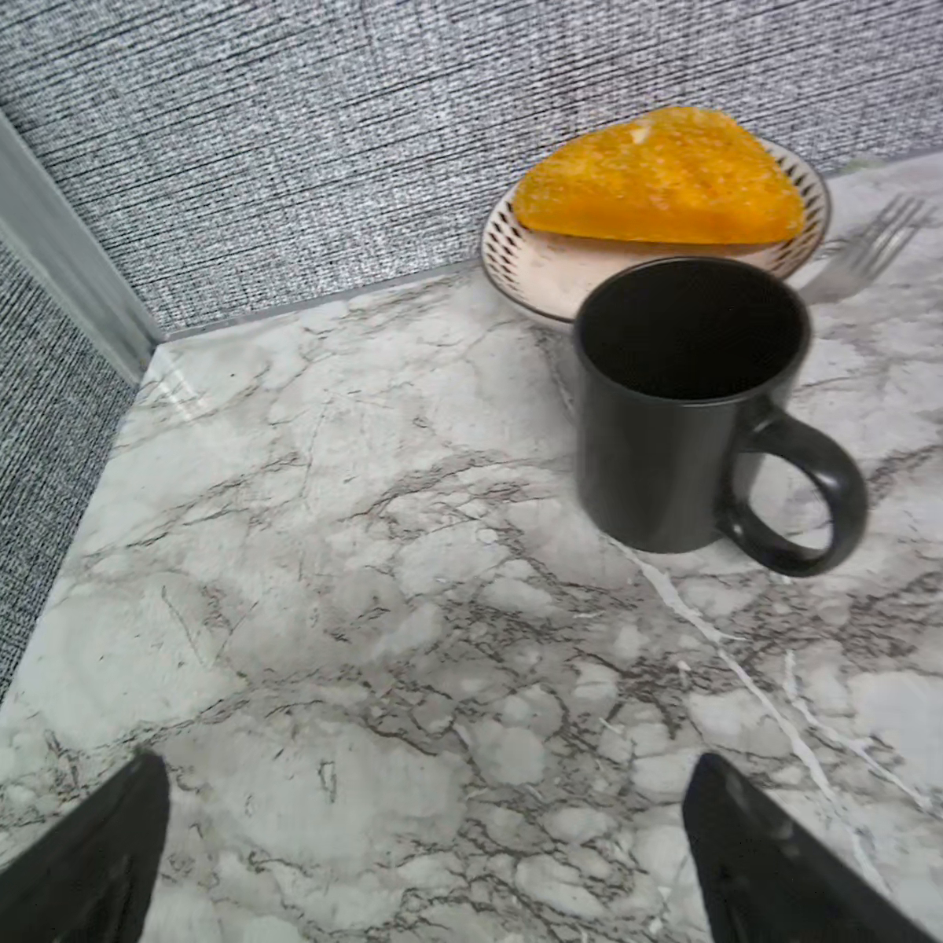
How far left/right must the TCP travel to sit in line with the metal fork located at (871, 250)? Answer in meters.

right by 0.277 m

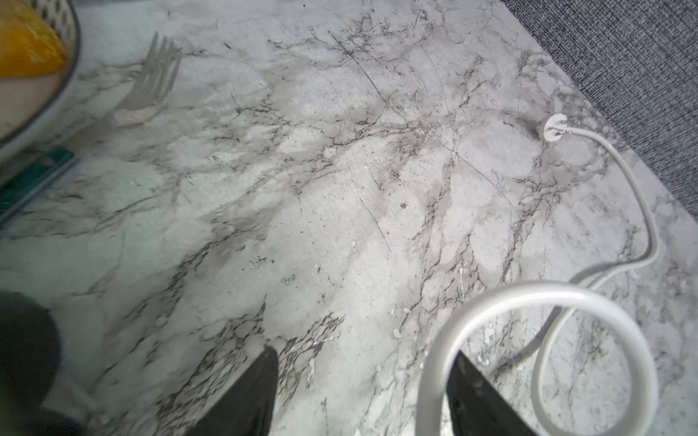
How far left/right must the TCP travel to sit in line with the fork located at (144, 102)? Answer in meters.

left by 0.163 m

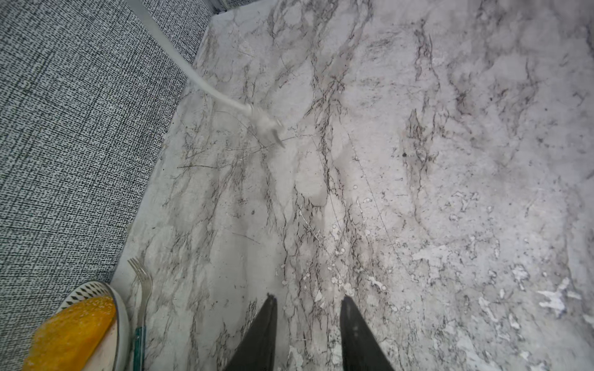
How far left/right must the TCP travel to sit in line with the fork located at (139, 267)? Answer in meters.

left by 0.285 m

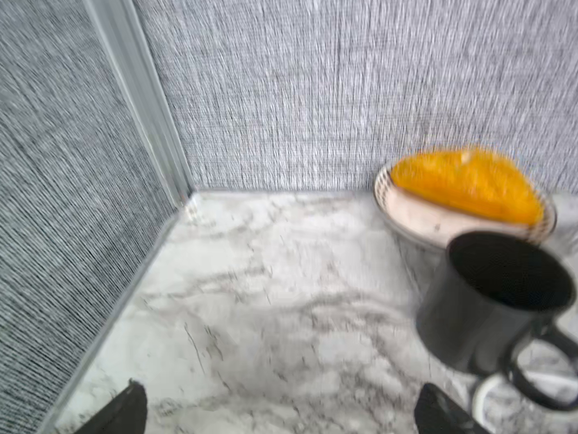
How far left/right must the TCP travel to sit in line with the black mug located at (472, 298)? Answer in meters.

right by 0.140 m

